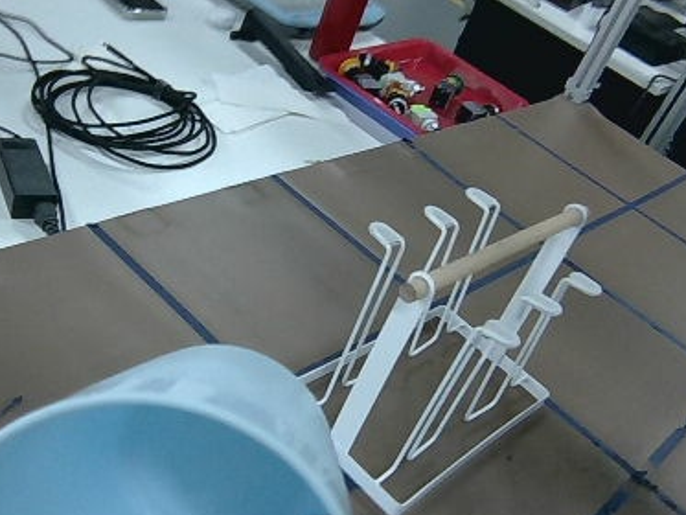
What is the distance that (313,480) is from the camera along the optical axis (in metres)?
0.148

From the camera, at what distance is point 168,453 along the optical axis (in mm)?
210

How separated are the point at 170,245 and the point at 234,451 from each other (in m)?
0.588

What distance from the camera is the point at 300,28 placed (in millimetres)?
1423

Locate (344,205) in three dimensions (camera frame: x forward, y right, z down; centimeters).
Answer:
(94.0, 0.2, -5.8)

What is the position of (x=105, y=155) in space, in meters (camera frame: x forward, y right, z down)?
(0.994, -0.280, -0.120)

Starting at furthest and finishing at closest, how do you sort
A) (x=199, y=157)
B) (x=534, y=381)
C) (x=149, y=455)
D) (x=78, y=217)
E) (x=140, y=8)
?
(x=140, y=8), (x=199, y=157), (x=78, y=217), (x=534, y=381), (x=149, y=455)

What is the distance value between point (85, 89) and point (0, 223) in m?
0.302

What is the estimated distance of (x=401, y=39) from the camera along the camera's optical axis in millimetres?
1497

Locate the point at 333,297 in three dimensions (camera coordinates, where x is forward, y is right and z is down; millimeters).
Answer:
(804, -9, 37)

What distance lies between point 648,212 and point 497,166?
0.736ft

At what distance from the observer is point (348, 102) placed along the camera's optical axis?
50.76 inches

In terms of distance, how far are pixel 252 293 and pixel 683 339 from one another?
0.496 metres

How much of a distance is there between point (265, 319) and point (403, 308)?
21.6 cm

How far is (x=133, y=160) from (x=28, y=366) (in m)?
0.437

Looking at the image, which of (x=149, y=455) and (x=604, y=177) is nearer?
(x=149, y=455)

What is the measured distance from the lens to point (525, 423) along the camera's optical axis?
2.475 feet

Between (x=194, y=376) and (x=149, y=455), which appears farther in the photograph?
(x=149, y=455)

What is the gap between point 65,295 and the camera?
68.3cm

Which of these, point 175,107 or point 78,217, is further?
point 175,107

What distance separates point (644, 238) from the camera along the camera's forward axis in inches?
44.28

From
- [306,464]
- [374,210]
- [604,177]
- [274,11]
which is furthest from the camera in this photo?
[274,11]

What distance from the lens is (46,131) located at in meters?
0.988
